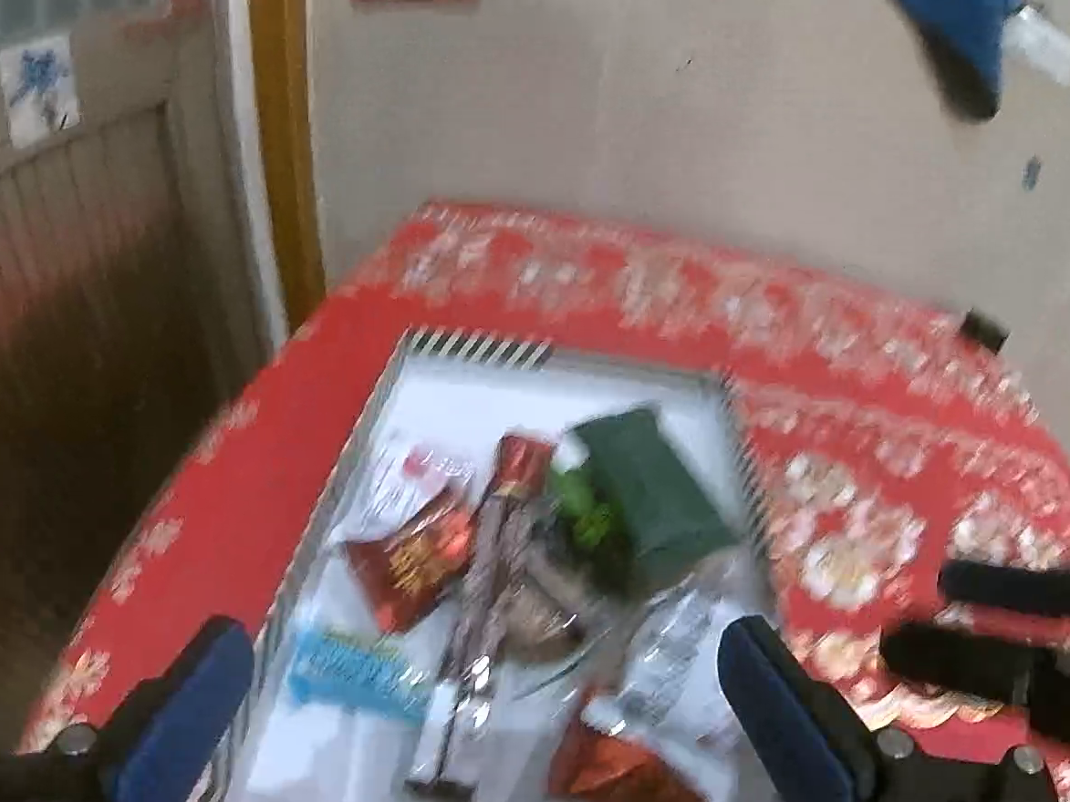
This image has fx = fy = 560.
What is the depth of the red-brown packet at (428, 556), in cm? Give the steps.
Real size ≈ 5.7 cm
Opposite edges: (365, 592), (473, 532)
Size in pixels = √((473 − 365)² + (592 − 532)²) = 124 px
Distance from the camera = focal length × real size ÷ size in pixels = 560 × 5.7 ÷ 124 = 25.7 cm
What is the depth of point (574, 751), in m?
0.187
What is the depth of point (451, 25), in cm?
52.2
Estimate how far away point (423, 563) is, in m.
0.250
